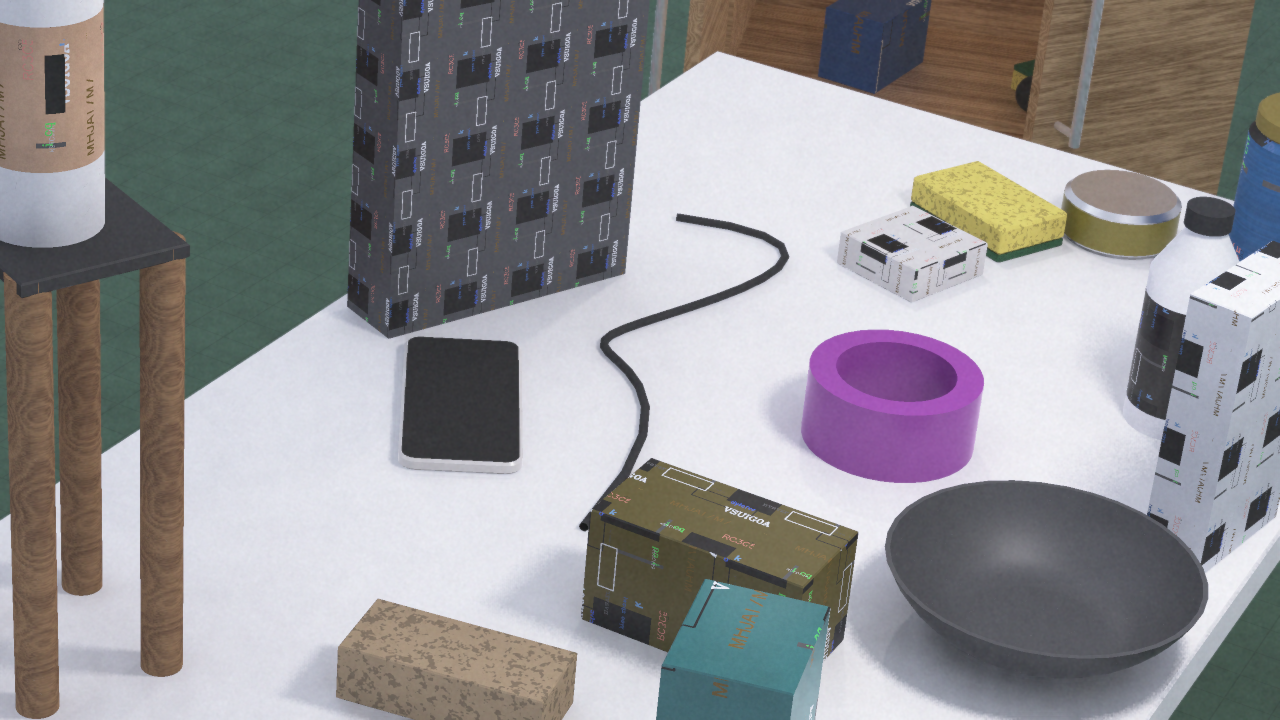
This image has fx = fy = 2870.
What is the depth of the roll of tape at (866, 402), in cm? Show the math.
Real size ~ 10.8 cm
Opposite edges: (805, 395), (978, 417)
Size in the image = sqrt((978 - 805)**2 + (417 - 395)**2) = 174 px
Distance from the camera = focal length * real size / size in the image = 2870 * 10.8 / 174 = 178.1 cm
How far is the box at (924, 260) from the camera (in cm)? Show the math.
Real size ~ 8.5 cm
Opposite edges: (855, 226), (964, 280)
Size in the image = sqrt((964 - 855)**2 + (280 - 226)**2) = 122 px
Distance from the camera = focal length * real size / size in the image = 2870 * 8.5 / 122 = 200.0 cm
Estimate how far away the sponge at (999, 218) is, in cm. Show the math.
Real size ~ 10.9 cm
Opposite edges: (923, 174), (1050, 248)
Size in the image = sqrt((1050 - 923)**2 + (248 - 174)**2) = 147 px
Distance from the camera = focal length * real size / size in the image = 2870 * 10.9 / 147 = 212.8 cm
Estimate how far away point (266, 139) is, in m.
4.286
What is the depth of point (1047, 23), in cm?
278.6
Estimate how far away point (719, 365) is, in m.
1.877
